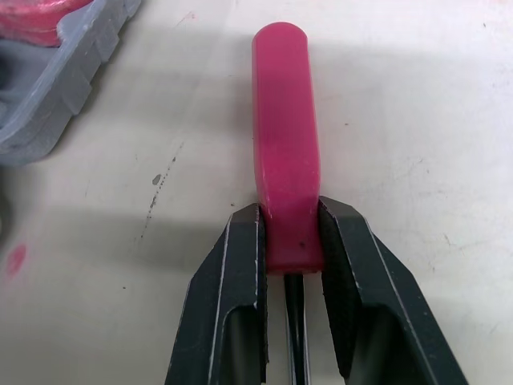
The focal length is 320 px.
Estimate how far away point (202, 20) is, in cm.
14.2
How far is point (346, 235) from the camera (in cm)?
7.2
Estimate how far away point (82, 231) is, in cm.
10.6
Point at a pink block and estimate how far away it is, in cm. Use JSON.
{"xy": [287, 176], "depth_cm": 9.1}
